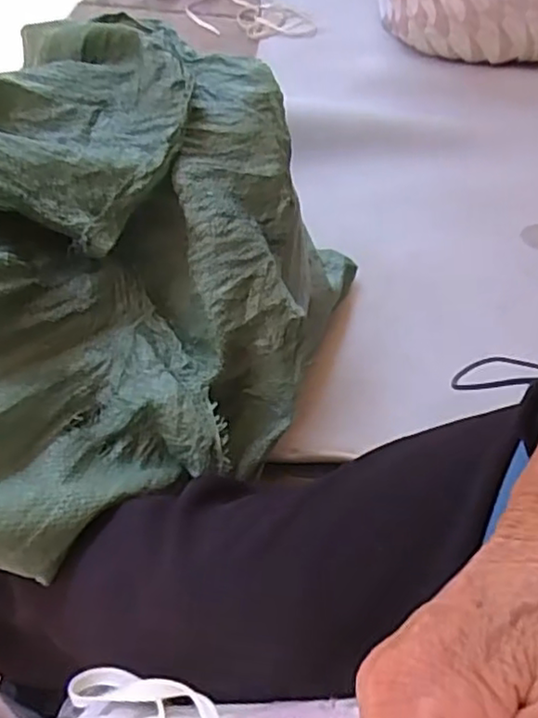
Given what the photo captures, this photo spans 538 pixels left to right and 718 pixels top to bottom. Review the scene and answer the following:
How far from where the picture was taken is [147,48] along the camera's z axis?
1.813ft

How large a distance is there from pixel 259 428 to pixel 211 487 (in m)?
0.199

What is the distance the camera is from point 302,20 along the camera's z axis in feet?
4.063

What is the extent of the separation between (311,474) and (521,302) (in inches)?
14.55

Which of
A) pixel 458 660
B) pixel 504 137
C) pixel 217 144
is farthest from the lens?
pixel 504 137

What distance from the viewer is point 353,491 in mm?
338

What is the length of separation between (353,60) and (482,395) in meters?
0.652

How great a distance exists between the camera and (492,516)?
0.309 m

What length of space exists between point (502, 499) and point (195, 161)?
0.367 meters

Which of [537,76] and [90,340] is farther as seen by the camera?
[537,76]

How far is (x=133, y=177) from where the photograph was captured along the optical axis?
0.507 metres

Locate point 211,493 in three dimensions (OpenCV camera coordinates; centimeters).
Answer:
(-3.3, 7.7, 39.0)

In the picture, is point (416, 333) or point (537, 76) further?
point (537, 76)

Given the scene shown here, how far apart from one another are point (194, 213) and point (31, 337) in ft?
0.509

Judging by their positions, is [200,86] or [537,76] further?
[537,76]

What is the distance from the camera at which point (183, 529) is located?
13.99 inches

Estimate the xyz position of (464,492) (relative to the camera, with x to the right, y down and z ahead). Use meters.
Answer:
(0.095, 0.064, 0.322)

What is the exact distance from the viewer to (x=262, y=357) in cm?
56.4

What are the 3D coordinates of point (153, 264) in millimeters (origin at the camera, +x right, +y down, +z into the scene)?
(-103, -85, 588)

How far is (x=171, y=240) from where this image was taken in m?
0.587

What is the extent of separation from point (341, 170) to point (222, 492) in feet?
2.154

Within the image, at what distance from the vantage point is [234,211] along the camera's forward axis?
0.543 meters

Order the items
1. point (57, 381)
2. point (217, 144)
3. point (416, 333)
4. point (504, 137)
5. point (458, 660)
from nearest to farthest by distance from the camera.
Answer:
1. point (458, 660)
2. point (57, 381)
3. point (217, 144)
4. point (416, 333)
5. point (504, 137)
